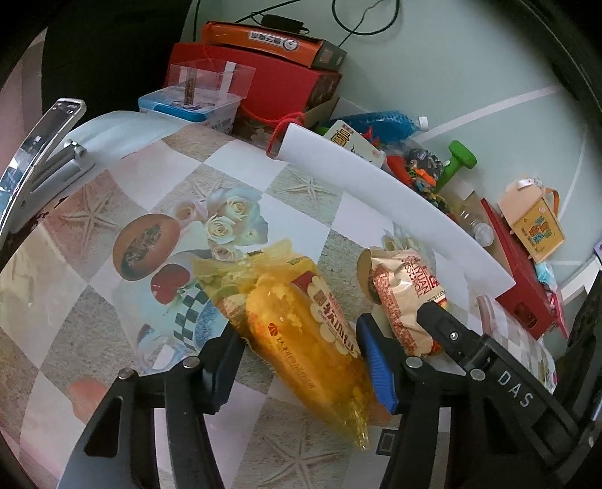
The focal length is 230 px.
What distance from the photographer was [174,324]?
0.362 feet

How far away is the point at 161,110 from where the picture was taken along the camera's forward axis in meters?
0.235

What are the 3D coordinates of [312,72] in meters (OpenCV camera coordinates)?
(0.019, -0.276, 0.260)

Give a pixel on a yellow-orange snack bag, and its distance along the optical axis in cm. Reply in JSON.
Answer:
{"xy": [301, 335], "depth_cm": 9.1}

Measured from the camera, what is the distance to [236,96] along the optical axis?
296mm

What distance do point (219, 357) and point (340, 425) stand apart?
6.7cm

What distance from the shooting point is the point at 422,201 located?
0.765 ft

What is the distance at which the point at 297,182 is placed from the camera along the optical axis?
0.202 m

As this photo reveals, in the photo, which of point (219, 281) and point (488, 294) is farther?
point (488, 294)

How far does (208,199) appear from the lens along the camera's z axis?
162 millimetres

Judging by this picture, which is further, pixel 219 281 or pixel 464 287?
pixel 464 287

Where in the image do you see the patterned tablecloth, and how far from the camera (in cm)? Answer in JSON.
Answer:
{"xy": [123, 294], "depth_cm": 10.5}

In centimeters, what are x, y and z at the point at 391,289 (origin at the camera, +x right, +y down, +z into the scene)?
(6.3, 2.1, 14.9)

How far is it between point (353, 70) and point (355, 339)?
1.755 ft

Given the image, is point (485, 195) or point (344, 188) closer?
point (344, 188)

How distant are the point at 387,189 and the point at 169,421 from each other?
263mm

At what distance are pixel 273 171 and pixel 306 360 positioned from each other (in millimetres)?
164

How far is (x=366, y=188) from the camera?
0.794ft

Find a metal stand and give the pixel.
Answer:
(58, 168)

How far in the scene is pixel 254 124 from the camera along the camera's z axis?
0.335m
